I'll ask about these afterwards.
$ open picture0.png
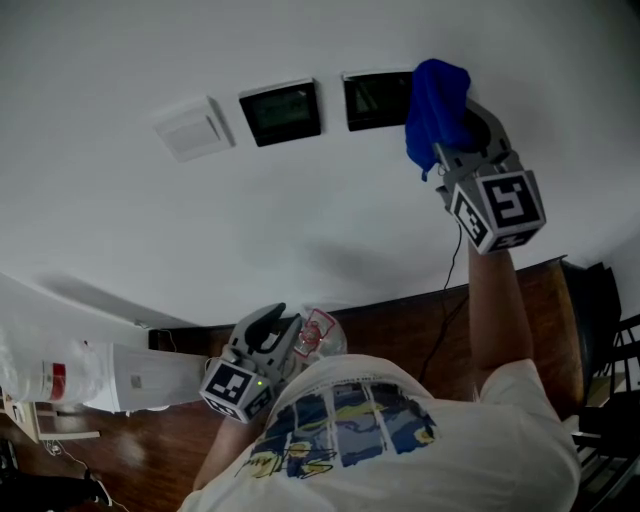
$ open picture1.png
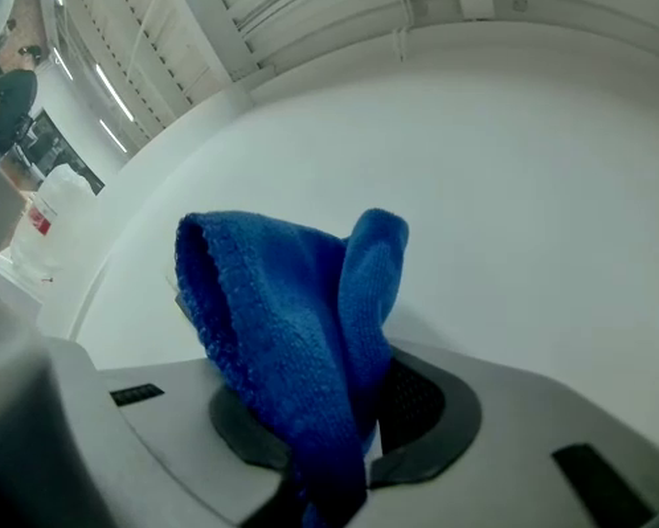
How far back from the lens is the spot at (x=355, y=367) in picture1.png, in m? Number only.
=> 0.080
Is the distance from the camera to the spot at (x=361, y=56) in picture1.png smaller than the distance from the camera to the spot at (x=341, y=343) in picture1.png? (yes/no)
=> No
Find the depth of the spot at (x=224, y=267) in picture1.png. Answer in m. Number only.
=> 0.063
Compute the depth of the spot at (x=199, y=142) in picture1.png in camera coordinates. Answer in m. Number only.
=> 1.099
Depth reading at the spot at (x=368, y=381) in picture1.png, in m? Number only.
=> 0.080
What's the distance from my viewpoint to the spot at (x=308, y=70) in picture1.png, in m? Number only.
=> 0.852
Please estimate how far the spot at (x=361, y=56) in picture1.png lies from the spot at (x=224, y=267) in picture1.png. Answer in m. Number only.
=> 1.198
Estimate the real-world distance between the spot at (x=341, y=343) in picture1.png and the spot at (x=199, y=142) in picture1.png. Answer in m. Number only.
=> 1.585
